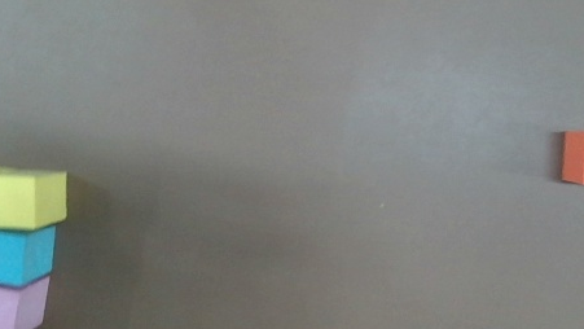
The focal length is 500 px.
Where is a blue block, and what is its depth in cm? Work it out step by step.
Pixel: (11, 258)
Opposite edges: (14, 231), (14, 286)
Size in pixels = 286 - 231 = 55 px
Actual size ~ 6.4 cm
Distance from the camera = focal length * actual size / size in pixels = 500 * 6.4 / 55 = 58.2 cm
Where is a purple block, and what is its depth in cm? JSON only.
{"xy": [3, 314], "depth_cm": 57.4}
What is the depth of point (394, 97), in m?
0.604
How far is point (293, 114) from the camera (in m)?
0.609
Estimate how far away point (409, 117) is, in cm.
60.5
